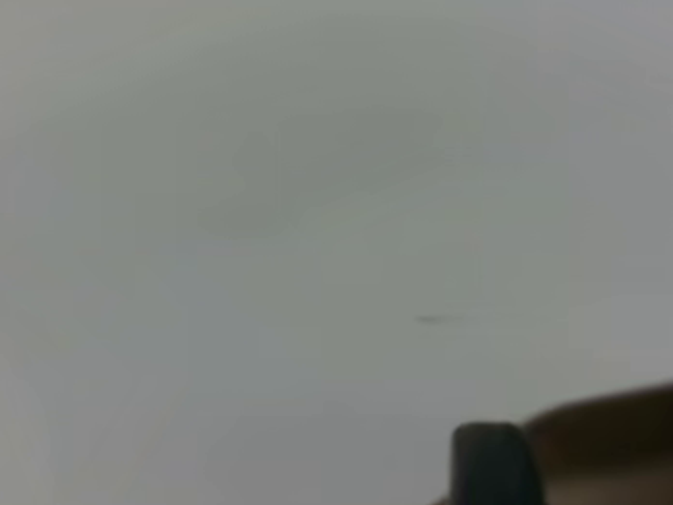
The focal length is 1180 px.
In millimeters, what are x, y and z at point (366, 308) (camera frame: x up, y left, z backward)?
(-18, -10, -385)

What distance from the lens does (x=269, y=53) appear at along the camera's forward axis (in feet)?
1.344

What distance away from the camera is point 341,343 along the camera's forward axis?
38.3 centimetres

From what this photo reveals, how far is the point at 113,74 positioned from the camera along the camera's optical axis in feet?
1.356

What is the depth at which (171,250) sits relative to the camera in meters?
0.396

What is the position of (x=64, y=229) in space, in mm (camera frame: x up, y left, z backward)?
(8, 92, -402)

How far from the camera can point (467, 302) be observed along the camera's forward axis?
38.2 centimetres

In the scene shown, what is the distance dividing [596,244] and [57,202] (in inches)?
7.14

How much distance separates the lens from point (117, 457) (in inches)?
15.01

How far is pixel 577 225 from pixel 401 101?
72 millimetres

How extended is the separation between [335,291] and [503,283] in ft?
0.179

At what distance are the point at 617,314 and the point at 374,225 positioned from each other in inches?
3.27

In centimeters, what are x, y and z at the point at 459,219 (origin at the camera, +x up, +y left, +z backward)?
(1.1, -4.0, -38.9)

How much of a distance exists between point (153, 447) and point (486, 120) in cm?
15.4

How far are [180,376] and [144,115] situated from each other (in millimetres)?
92

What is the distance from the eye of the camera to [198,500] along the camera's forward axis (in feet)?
1.230

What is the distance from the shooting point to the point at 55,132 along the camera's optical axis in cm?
41.1

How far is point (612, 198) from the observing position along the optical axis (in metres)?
0.387
